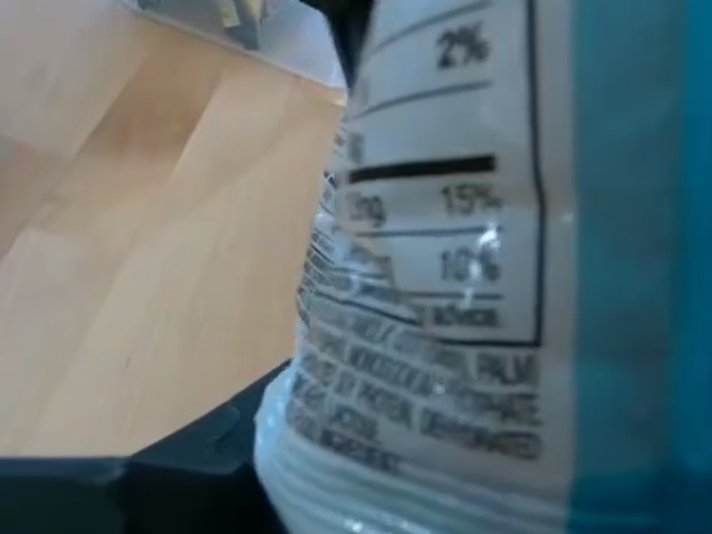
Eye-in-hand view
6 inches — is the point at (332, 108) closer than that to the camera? No
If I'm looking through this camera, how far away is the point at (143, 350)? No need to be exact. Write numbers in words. Nine inches
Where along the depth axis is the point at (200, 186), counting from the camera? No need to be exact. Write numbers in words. Twelve inches
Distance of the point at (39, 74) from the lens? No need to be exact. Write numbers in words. Twelve inches
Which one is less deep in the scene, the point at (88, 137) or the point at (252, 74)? The point at (88, 137)
